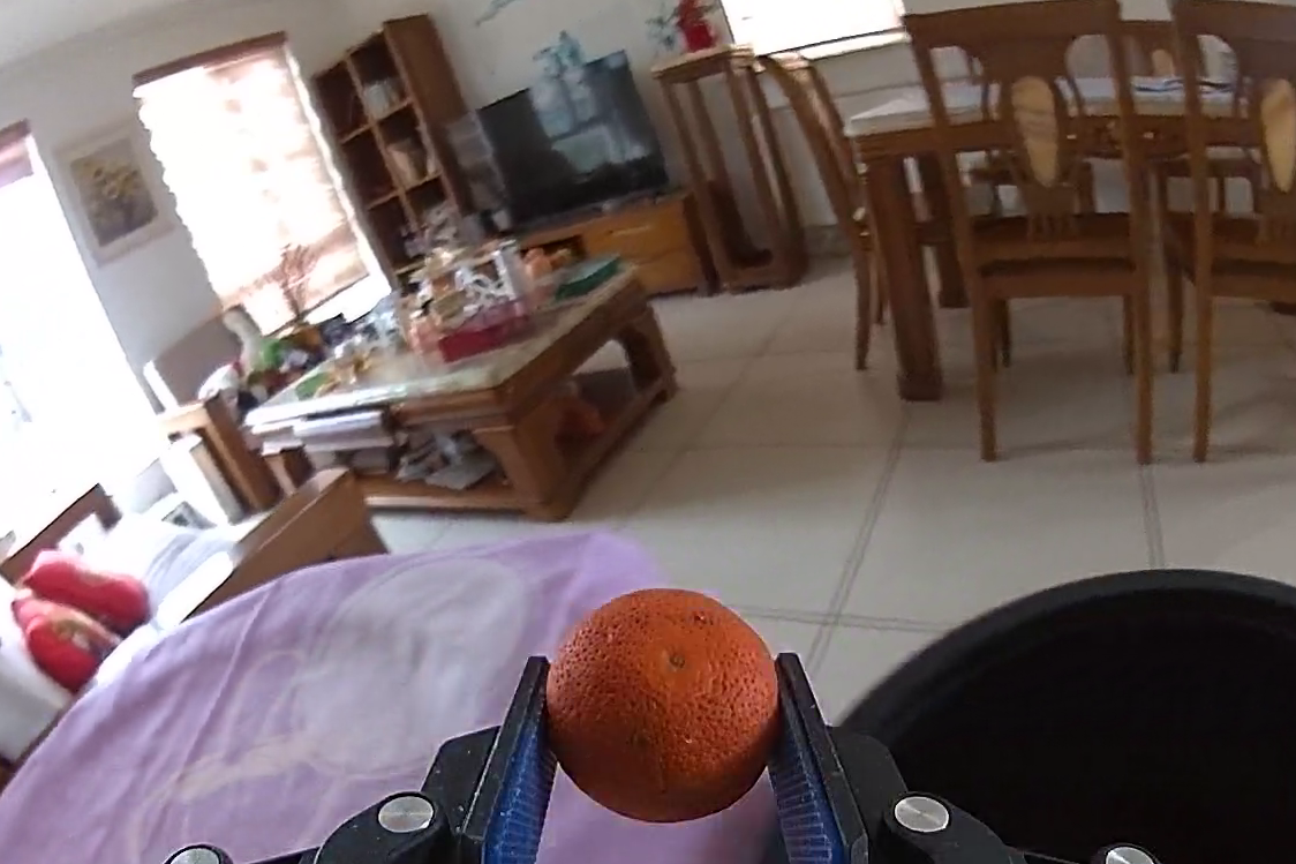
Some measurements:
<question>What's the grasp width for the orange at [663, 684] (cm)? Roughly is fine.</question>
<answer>Approximately 4 cm</answer>
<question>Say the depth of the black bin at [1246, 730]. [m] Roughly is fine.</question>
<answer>Approximately 0.21 m</answer>
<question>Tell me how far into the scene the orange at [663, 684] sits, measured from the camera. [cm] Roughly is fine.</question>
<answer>Approximately 10 cm</answer>
